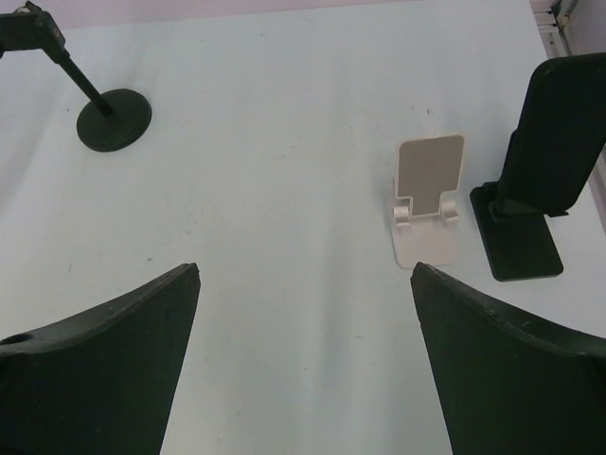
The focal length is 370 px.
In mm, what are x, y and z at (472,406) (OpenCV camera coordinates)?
(44, 46, 96)

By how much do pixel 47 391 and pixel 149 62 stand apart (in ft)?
2.169

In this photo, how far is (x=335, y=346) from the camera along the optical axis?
0.384 meters

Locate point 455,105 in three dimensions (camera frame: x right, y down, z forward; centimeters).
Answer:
(20.1, -16.8, 49.7)

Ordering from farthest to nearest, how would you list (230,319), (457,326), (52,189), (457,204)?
(52,189)
(457,204)
(230,319)
(457,326)

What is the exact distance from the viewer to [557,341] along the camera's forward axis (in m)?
0.072

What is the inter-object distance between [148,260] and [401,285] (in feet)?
0.994

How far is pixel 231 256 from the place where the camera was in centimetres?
44.1

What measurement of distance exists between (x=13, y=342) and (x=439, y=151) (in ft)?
1.113

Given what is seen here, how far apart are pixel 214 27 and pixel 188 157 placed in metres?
0.269

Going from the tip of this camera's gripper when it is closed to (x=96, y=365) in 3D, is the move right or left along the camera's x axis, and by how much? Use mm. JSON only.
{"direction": "left", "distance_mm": 44}

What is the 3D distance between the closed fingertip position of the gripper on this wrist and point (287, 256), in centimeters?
28.4

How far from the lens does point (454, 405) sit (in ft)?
0.357

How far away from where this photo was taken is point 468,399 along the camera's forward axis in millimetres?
99

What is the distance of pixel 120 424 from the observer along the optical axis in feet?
0.292

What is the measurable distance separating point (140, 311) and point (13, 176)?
0.591 meters

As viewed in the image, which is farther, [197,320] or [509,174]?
[197,320]

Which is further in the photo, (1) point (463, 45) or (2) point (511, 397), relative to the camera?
(1) point (463, 45)

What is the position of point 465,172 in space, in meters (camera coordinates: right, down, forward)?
(0.194, -0.070, 0.452)

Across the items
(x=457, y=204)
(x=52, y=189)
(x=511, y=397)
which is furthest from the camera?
(x=52, y=189)

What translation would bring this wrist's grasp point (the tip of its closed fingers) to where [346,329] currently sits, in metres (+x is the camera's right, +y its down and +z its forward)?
(0.042, 0.087, 0.240)

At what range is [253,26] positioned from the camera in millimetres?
617

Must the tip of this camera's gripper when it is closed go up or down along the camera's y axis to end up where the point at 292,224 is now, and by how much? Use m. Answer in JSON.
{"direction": "up", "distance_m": 0.024}

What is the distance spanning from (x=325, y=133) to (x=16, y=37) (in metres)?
0.360

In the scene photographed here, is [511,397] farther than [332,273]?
No

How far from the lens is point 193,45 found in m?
0.614

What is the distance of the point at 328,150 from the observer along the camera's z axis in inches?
19.29
